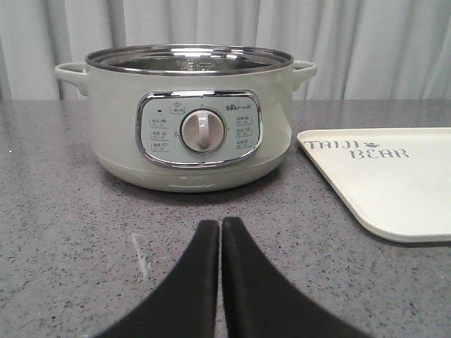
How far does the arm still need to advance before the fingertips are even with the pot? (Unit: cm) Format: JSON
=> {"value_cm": 19.6}
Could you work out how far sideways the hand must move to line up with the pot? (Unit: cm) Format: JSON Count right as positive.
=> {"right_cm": -2.1}
